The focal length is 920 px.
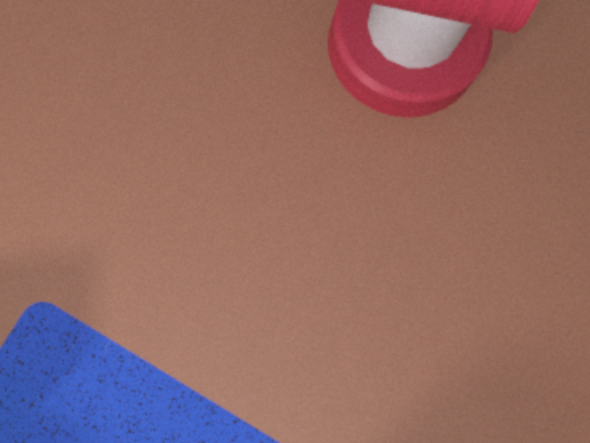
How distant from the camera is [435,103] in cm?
58.9

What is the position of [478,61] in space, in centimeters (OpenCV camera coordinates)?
(11.3, -10.0, 58.8)

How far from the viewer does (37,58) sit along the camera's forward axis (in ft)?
1.95

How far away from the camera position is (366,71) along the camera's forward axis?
22.78 inches

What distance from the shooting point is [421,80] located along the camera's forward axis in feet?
1.91

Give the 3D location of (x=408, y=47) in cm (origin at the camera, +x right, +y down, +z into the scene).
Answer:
(6.7, -10.4, 55.7)

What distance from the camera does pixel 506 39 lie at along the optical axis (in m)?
0.63

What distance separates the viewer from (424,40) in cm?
54.4

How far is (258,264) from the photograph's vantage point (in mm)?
578

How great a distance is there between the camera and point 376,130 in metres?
0.61

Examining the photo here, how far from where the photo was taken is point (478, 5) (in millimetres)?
481
